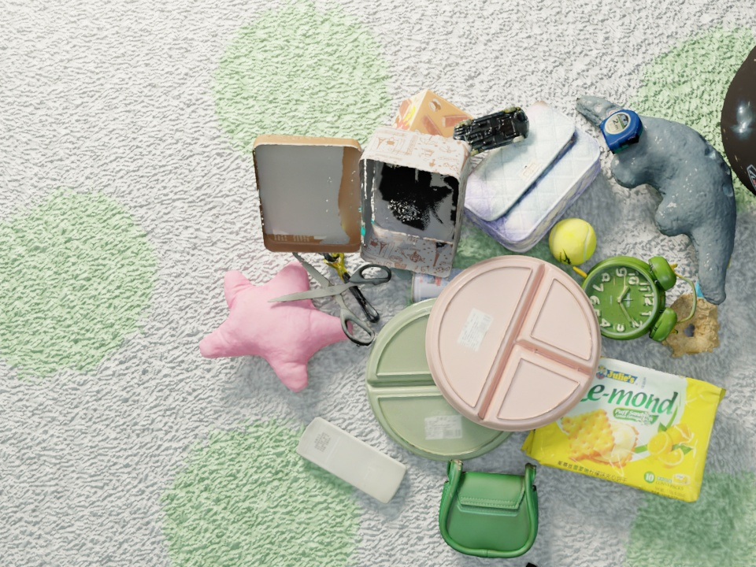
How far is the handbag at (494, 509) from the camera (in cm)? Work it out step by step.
Edge pixels: (439, 509), (538, 509)
Physical size across the line of sight ≈ 13.0 cm
Apparent size = 538 − 439 = 99 px
Focal length ≈ 720 px
Depth = focal length × physical size ÷ apparent size = 720 × 13.0 ÷ 99 = 94.5 cm
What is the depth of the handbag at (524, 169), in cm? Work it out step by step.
Edge pixels: (575, 123), (485, 232)
Physical size across the line of sight ≈ 19.5 cm
Apparent size = √((575 − 485)² + (232 − 123)²) = 141 px
Depth = focal length × physical size ÷ apparent size = 720 × 19.5 ÷ 141 = 99.6 cm
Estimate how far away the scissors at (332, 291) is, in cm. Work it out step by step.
Edge pixels: (273, 298), (369, 345)
Physical size across the line of sight ≈ 14.6 cm
Apparent size = √((369 − 273)² + (345 − 298)²) = 107 px
Depth = focal length × physical size ÷ apparent size = 720 × 14.6 ÷ 107 = 98.2 cm
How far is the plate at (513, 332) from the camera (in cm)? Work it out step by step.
Edge pixels: (425, 342), (601, 342)
Physical size across the line of sight ≈ 22.7 cm
Apparent size = 601 − 425 = 176 px
Depth = focal length × physical size ÷ apparent size = 720 × 22.7 ÷ 176 = 92.9 cm
